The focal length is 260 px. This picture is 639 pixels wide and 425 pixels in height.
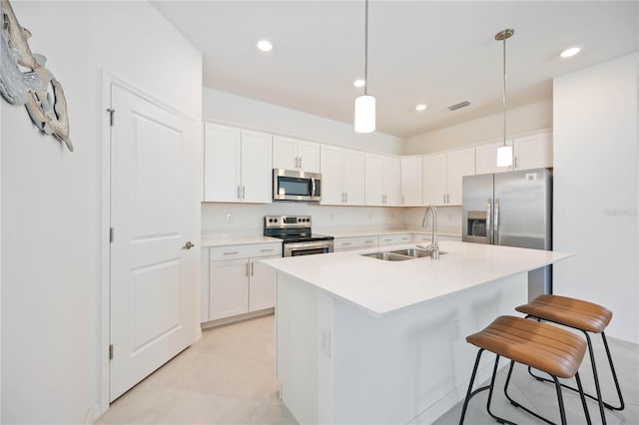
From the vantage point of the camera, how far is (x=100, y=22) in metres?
1.58

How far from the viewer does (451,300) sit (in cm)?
162

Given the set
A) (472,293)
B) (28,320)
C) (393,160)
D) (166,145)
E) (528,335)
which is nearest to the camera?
(28,320)

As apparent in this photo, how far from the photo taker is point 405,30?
2.16 m

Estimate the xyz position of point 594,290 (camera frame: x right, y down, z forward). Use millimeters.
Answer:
(2819, 803, 2660)

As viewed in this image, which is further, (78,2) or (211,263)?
(211,263)

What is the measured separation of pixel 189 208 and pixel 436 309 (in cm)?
209

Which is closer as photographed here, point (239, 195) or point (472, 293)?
point (472, 293)

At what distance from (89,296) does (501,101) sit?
475 centimetres

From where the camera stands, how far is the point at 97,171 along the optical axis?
158cm

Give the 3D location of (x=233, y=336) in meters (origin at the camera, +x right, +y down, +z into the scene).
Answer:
(-0.86, 1.24, 2.58)

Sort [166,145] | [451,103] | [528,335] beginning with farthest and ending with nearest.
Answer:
1. [451,103]
2. [166,145]
3. [528,335]

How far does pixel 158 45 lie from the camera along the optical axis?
2008mm

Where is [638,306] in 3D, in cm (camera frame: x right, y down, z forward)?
(299, 88, 243)

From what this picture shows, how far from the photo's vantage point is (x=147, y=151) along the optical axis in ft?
6.19

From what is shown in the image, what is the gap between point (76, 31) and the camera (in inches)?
53.7

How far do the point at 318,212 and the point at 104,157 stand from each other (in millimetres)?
2880

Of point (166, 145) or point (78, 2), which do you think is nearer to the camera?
point (78, 2)

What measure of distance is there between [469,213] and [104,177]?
396cm

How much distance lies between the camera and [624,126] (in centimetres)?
250

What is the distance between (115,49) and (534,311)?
3.15 m

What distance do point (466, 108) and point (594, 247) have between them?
7.53 ft

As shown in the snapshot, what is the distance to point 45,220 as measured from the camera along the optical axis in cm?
105
